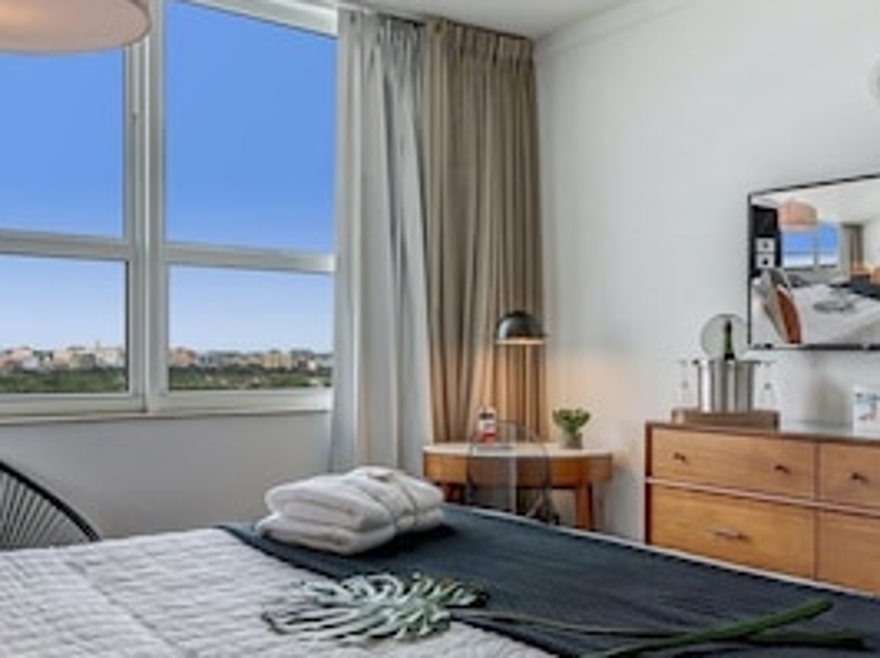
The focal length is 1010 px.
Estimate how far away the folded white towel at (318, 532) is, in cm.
229.5
